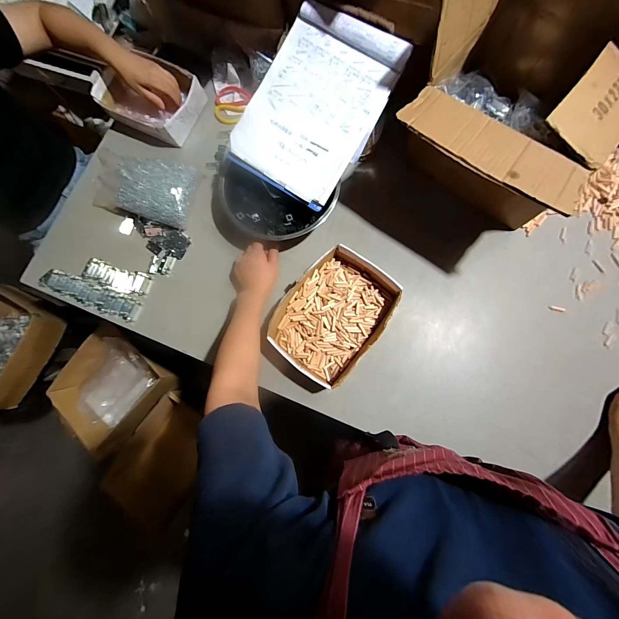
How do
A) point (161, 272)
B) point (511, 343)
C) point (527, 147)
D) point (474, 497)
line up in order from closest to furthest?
point (474, 497)
point (527, 147)
point (511, 343)
point (161, 272)

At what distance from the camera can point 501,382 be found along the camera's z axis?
59.2 centimetres

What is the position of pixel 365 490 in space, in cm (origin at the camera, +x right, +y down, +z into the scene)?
(5.2, 16.6, 27.1)

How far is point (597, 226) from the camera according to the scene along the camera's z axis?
2.024 ft

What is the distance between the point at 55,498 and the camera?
4.900ft

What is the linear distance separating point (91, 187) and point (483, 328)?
3.059 ft

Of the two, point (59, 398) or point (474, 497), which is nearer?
point (474, 497)

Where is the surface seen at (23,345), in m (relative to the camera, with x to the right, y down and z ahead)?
(-0.806, 0.100, 0.828)

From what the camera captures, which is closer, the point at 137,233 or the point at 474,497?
the point at 474,497

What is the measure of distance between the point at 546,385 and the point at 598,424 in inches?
3.78

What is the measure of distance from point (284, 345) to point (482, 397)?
409 mm

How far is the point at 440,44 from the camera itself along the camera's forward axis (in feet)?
1.431

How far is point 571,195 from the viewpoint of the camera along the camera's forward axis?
417 millimetres

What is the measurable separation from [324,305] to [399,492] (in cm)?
37.4

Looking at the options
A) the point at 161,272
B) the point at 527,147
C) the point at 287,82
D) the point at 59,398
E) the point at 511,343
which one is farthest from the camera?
the point at 59,398

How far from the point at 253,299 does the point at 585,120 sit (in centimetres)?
58.2

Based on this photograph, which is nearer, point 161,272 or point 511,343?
point 511,343

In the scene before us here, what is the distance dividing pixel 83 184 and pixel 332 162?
0.592m

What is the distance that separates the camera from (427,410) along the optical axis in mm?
592

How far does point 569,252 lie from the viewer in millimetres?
611

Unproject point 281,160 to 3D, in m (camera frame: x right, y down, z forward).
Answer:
(-0.053, -0.281, 0.555)

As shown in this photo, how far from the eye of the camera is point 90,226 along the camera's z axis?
27.22 inches

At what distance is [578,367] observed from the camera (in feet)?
1.911
